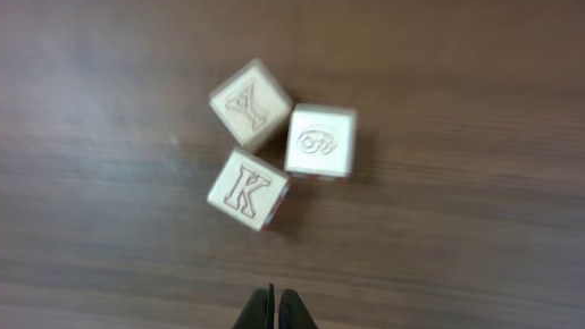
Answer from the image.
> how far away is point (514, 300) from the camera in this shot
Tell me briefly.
From the lens, point (514, 300) is about 19.3 cm away.
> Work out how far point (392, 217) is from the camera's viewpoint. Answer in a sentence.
From the viewpoint of this photo, point (392, 217) is 20.3 cm away.
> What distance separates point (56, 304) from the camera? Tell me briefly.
The z-distance from the camera to point (56, 304) is 20.5 cm.
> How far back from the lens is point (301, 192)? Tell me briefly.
In camera coordinates, point (301, 192) has a depth of 20.7 cm.
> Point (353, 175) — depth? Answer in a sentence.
As far as I can tell, point (353, 175) is 20.7 cm from the camera.
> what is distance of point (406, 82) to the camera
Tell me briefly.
Point (406, 82) appears at a camera distance of 21.2 cm.
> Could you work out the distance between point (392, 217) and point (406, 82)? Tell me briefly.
The distance separating point (392, 217) and point (406, 82) is roughly 7.7 cm.
